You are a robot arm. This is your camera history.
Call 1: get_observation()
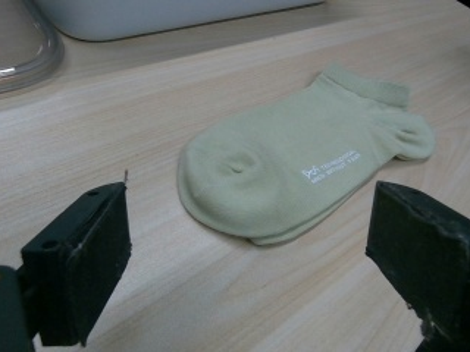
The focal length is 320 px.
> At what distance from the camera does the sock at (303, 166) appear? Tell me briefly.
It's roughly 0.19 m from the lens.
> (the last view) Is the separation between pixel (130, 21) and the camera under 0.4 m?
yes
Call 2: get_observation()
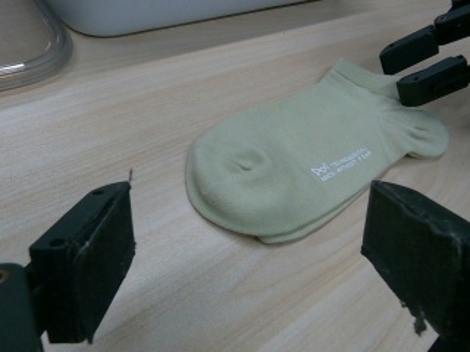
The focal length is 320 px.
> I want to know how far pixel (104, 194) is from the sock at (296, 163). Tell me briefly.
approx 0.13 m
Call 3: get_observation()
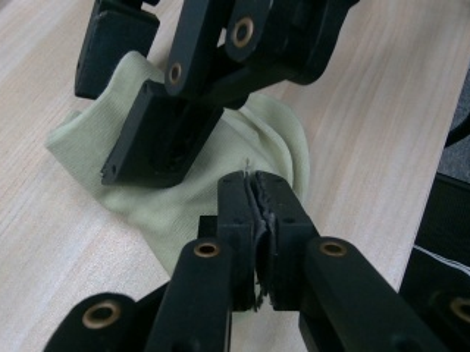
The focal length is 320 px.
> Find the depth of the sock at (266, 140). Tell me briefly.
About 0.12 m.
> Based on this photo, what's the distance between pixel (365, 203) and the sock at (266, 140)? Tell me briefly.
Looks like 0.05 m.
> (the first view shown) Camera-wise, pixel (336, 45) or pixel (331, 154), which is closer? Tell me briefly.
Pixel (331, 154), I think.
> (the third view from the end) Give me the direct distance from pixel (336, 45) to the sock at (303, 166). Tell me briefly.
Estimated: 0.17 m.
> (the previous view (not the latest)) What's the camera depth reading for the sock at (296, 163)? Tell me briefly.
Looks like 0.19 m.
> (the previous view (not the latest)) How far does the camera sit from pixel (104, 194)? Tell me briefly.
0.09 m or so.
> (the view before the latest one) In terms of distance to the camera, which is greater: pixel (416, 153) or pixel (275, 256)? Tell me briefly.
Pixel (416, 153) is the farther one.
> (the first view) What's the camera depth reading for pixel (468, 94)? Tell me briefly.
0.32 m or so.
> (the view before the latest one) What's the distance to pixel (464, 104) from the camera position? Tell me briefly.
Roughly 0.28 m from the viewpoint.
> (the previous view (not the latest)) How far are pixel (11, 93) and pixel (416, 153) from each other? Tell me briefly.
About 0.25 m, straight-line.
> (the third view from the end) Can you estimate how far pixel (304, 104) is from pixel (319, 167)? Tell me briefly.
About 0.06 m apart.
